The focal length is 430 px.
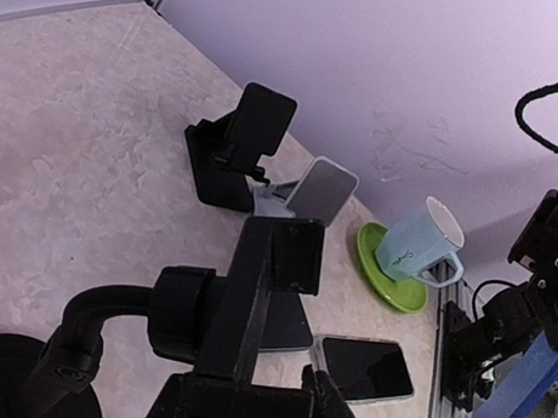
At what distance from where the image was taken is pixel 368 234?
616 millimetres

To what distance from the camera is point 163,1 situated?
0.715 metres

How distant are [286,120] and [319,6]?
30.5 cm

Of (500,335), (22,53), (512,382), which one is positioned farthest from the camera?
(500,335)

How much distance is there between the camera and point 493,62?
596 mm

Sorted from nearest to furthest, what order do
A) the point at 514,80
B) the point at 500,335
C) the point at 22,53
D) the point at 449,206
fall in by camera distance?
1. the point at 22,53
2. the point at 500,335
3. the point at 514,80
4. the point at 449,206

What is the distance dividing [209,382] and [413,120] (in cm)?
67.4

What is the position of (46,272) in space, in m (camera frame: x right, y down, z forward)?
(-0.172, 0.050, 0.286)

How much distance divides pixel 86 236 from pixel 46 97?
168 mm

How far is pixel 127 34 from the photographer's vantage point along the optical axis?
1.819ft

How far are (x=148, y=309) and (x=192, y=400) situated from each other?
40 mm

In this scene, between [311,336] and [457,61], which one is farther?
[457,61]

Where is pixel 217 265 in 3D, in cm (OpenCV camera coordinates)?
(-5.8, 5.5, 40.8)

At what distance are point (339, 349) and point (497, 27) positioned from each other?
0.526m

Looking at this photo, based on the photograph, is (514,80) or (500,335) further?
(514,80)

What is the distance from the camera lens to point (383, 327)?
524mm

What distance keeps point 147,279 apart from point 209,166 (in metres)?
0.173

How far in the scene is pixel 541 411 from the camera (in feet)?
2.267

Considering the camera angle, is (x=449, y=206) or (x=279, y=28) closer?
(x=279, y=28)

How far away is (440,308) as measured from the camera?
0.660m

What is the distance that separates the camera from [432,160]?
70.4 centimetres

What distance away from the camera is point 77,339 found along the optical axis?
120 mm

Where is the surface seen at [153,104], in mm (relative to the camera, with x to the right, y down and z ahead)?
(-151, -126, 493)
